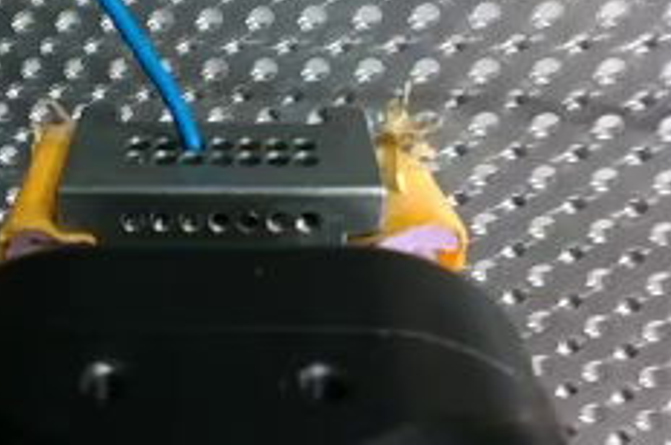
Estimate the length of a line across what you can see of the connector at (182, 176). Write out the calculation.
True span ≈ 4.3 cm
Edge pixels: (62, 176), (380, 176)
Apparent span = 380 - 62 = 318 px
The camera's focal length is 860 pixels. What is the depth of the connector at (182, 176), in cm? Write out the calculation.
Depth = focal length × true span / apparent span = 860 × 4.3 / 318 = 11.6 cm
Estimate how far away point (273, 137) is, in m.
0.124
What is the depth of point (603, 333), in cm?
32.8
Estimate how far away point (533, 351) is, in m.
0.339
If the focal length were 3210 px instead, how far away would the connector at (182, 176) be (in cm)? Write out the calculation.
Depth = focal length × true span / apparent span = 3210 × 4.3 / 318 = 43.4 cm
